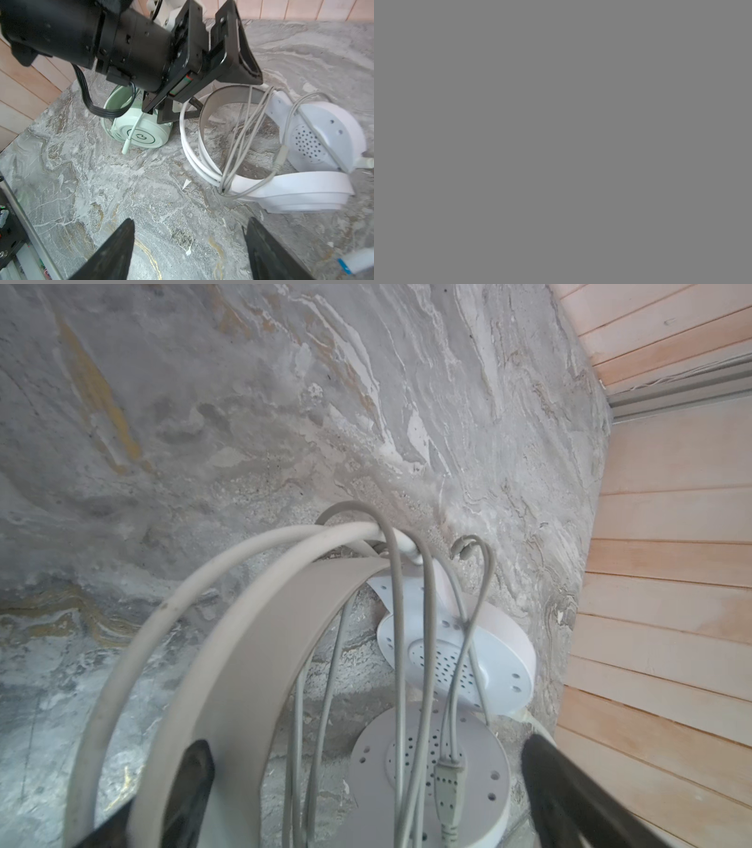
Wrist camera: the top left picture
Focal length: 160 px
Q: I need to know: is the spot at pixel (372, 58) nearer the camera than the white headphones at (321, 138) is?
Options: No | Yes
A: No
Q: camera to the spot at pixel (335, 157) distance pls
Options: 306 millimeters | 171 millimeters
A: 171 millimeters
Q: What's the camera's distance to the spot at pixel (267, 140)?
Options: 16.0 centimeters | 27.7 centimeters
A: 27.7 centimeters
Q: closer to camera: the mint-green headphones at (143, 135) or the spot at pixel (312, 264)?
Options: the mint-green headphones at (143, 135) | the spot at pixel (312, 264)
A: the spot at pixel (312, 264)
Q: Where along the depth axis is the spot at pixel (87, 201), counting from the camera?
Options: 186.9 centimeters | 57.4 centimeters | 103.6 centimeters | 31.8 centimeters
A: 31.8 centimeters
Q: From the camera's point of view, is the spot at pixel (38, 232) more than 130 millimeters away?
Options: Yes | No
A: Yes
